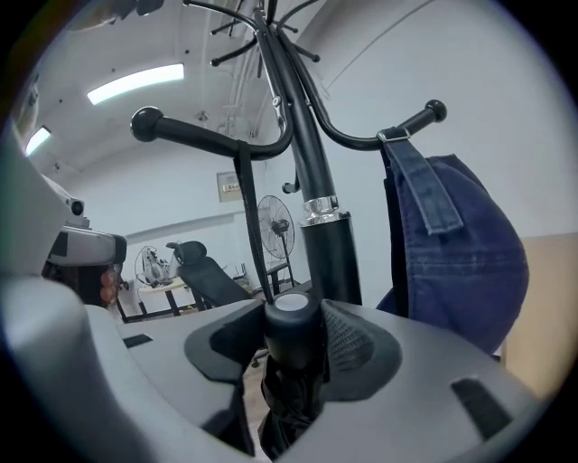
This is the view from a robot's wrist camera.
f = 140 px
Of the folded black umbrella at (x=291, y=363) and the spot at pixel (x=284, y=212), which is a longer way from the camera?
spot at pixel (x=284, y=212)
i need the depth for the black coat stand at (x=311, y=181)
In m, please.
0.124
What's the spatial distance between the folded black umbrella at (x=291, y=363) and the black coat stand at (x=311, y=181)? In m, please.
0.165
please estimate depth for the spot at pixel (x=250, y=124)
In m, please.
2.283
